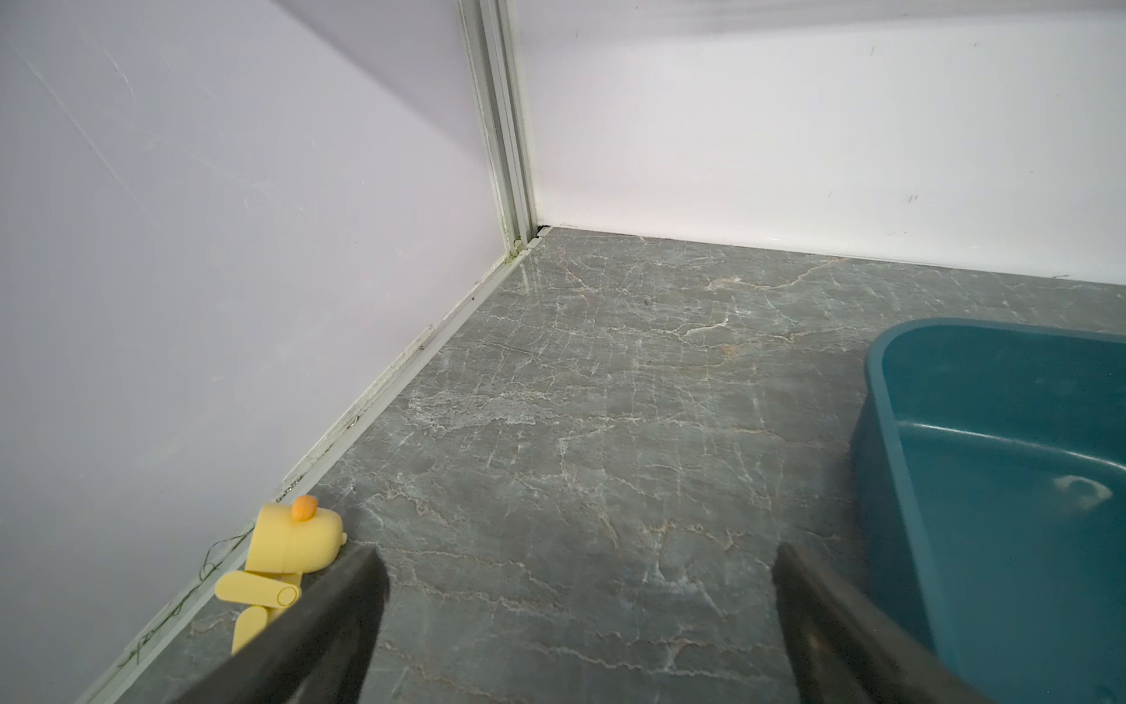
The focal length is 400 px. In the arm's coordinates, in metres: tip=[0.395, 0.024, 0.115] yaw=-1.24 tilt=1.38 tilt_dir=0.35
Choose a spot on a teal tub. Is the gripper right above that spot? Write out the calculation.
Teal tub: pixel (991, 433)
Going straight down, the gripper lands at: (588, 703)
Gap right in the picture: about 0.221 m
Gap up in the picture: about 0.095 m
Picture right, in the arm's axes = (cos(yaw), sin(yaw)) = (cos(-1.24), sin(-1.24)) = (0.325, -0.946)
Picture up, in the arm's axes = (-sin(yaw), cos(yaw)) = (0.946, 0.325)
Move = gap right * picture right + gap up * picture up = 0.221 * (0.325, -0.946) + 0.095 * (0.946, 0.325) = (0.162, -0.178) m
Target = tip + move = (0.395, 0.024) + (0.162, -0.178) = (0.557, -0.154) m
Length of the move = sqrt(0.162^2 + (-0.178)^2) = 0.241 m
Lined up (within 0.02 m)? 0.241 >= 0.02, so no
